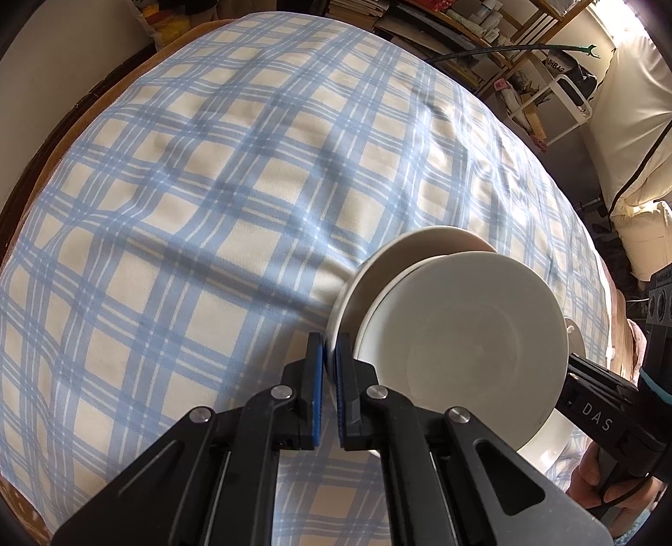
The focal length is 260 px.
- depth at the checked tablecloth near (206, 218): 14.2cm
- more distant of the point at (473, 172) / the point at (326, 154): The point at (473, 172)
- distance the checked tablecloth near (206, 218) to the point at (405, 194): 13.9cm
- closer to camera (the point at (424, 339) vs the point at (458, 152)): The point at (424, 339)
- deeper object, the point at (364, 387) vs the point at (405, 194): The point at (405, 194)
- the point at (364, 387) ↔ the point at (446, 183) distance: 19.2cm
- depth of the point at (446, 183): 20.8cm
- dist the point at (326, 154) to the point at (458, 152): 14.9cm
